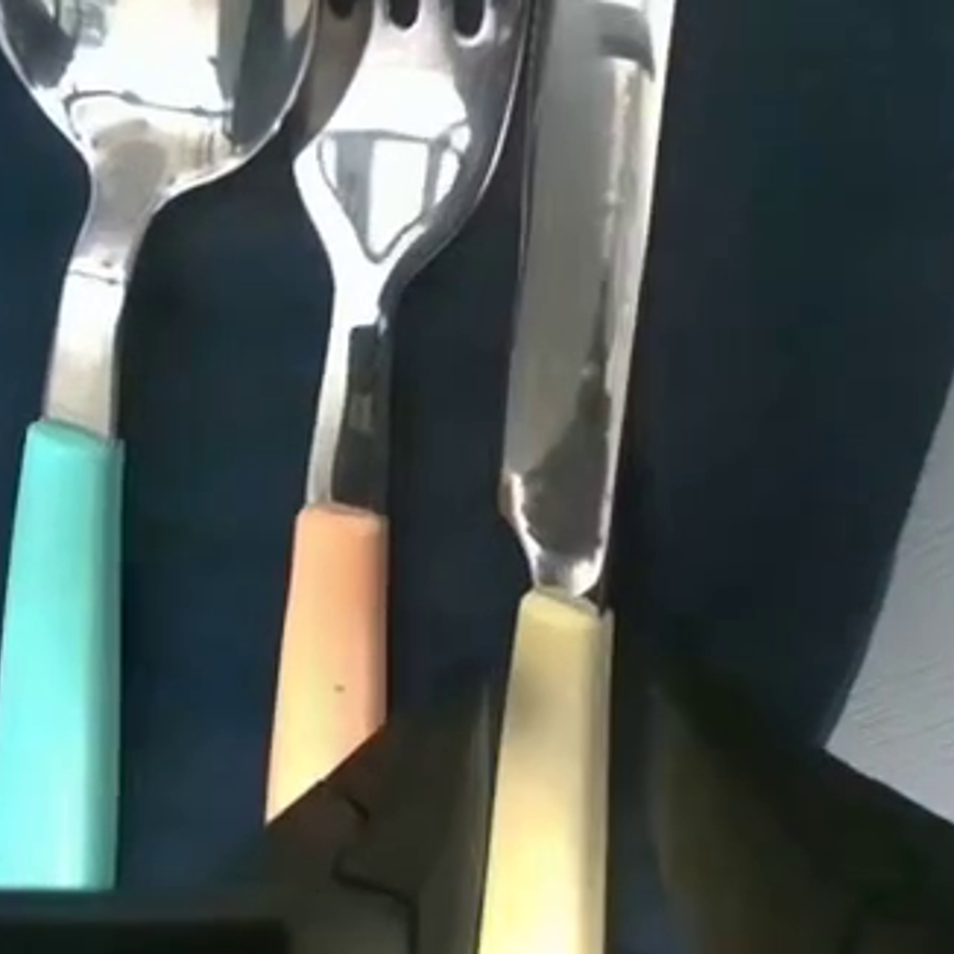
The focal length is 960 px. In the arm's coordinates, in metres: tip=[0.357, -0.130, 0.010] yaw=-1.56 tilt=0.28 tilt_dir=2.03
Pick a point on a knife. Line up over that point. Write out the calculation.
Knife: at (551, 627)
Going straight down, the gripper lands at: (568, 695)
Error right in the image ≈ -0.002 m
Error up in the image ≈ 0.011 m
Image right, in the arm's axes = (cos(yaw), sin(yaw)) = (cos(-1.56), sin(-1.56)) = (0.011, -1.000)
Image up, in the arm's axes = (-sin(yaw), cos(yaw)) = (1.000, 0.011)
Move = error right · image right + error up · image up = -0.002 · (0.011, -1.000) + 0.011 · (1.000, 0.011) = (0.011, 0.002) m
Goal = tip + move = (0.357, -0.130) + (0.011, 0.002) = (0.368, -0.128) m
Distance to move = √(0.011² + 0.002²) = 0.011 m
Lined up before the move (within 0.02 m)? 0.011 < 0.02, so yes
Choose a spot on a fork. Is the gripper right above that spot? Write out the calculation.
Fork: at (349, 440)
Going straight down, the gripper lands at: (568, 695)
Error right in the image ≈ -0.026 m
Error up in the image ≈ 0.027 m
Image right, in the arm's axes = (cos(yaw), sin(yaw)) = (cos(-1.56), sin(-1.56)) = (0.011, -1.000)
Image up, in the arm's axes = (-sin(yaw), cos(yaw)) = (1.000, 0.011)
Move = error right · image right + error up · image up = -0.026 · (0.011, -1.000) + 0.027 · (1.000, 0.011) = (0.027, 0.026) m
Goal = tip + move = (0.357, -0.130) + (0.027, 0.026) = (0.384, -0.104) m
Distance to move = √(0.027² + 0.026²) = 0.037 m
Lined up (within 0.02 m)? 0.037 ≥ 0.02, so no
